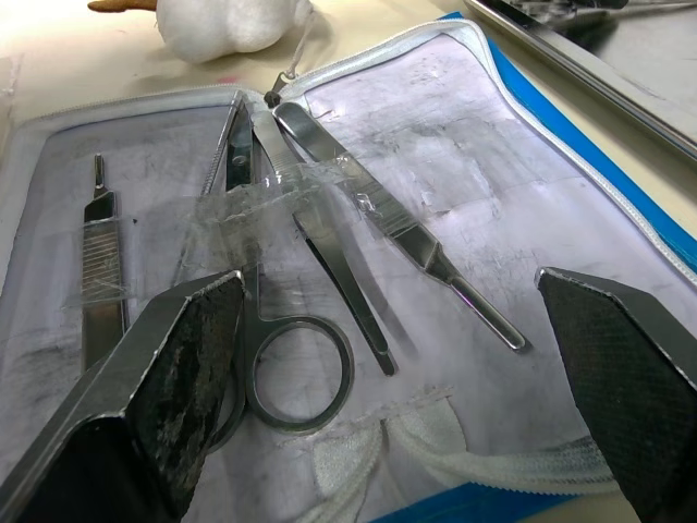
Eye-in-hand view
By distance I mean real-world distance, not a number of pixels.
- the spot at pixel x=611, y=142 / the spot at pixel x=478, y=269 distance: 72 millimeters
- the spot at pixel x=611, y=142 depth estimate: 136 millimeters
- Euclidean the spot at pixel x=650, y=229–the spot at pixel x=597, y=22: 140 millimeters
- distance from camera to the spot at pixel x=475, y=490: 75 millimeters
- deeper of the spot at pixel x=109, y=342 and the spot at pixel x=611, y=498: The spot at pixel x=109, y=342
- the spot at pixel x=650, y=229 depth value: 106 millimeters
